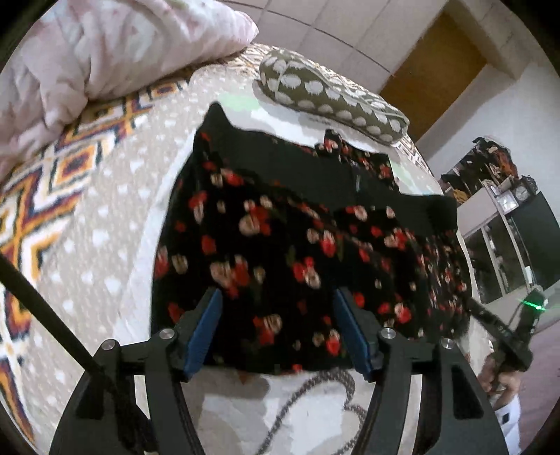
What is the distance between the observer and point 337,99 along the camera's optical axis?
0.397 metres

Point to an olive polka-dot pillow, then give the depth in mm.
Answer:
[333, 95], 388 mm

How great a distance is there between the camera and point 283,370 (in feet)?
0.438

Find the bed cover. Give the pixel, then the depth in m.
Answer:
[105, 217], 0.156 m

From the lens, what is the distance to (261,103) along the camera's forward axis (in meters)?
0.384

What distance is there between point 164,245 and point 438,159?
3.370 metres

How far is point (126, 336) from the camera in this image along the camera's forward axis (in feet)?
0.399

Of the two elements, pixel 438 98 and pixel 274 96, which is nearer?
pixel 274 96

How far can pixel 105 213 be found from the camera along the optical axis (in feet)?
0.515

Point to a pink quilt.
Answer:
(105, 46)

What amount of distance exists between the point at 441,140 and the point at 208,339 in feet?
11.585

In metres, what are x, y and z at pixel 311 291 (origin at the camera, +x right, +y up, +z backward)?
(0.025, -0.041, -0.153)

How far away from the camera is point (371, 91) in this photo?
5.454ft

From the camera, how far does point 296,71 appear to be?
1.106 feet

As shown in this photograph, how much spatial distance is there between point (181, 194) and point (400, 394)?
178 mm

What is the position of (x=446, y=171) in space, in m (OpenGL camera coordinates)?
(2.251, 0.854, -2.124)

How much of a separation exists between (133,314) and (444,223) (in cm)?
48.7

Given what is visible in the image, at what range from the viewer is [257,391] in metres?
0.142

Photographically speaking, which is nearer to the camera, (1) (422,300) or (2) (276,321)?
(2) (276,321)

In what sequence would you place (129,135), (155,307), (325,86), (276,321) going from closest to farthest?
1. (155,307)
2. (276,321)
3. (129,135)
4. (325,86)
